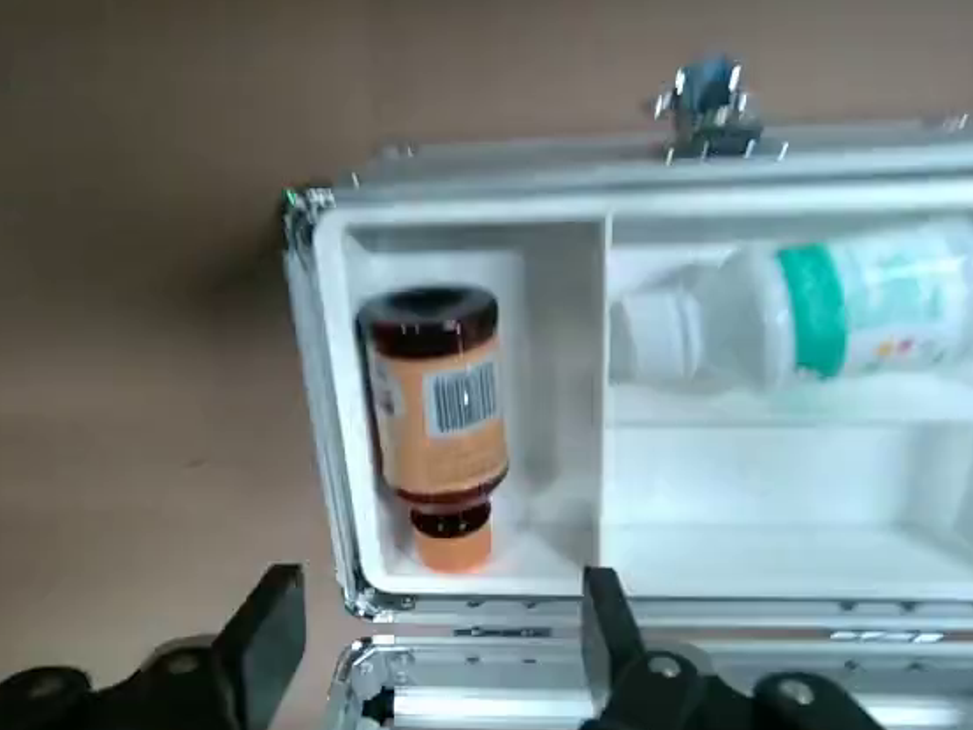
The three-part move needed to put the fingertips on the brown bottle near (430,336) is 8 millimetres to the left, 54 millimetres up and 59 millimetres forward.
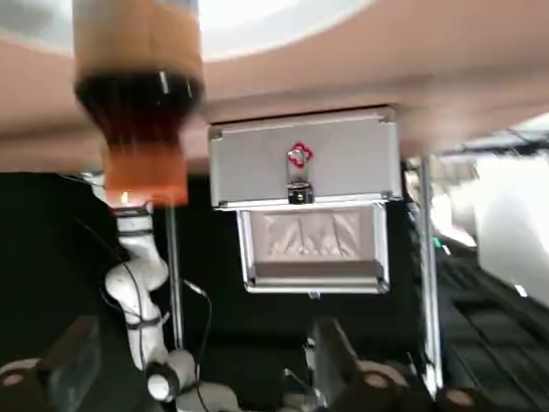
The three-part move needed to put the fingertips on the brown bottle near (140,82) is 19 millimetres to the left, 90 millimetres up and 26 millimetres back.
